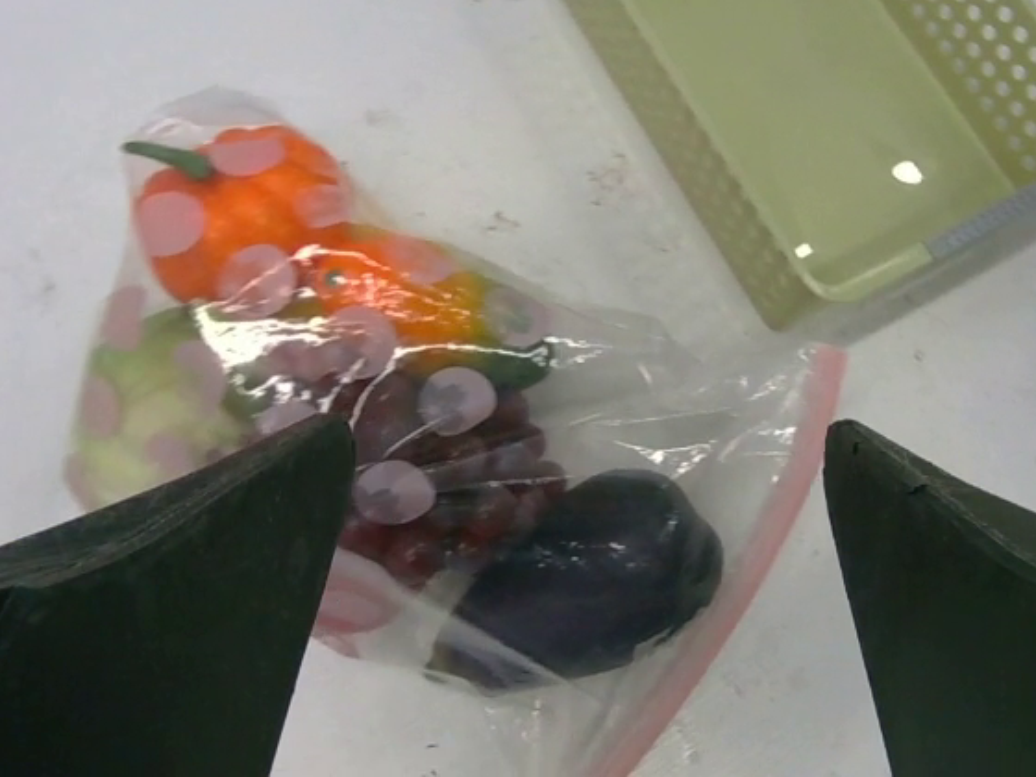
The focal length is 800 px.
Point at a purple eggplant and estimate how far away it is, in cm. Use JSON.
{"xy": [592, 591], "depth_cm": 31.2}
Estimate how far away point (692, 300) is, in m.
0.452
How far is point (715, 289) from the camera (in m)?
0.456
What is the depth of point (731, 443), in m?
0.432
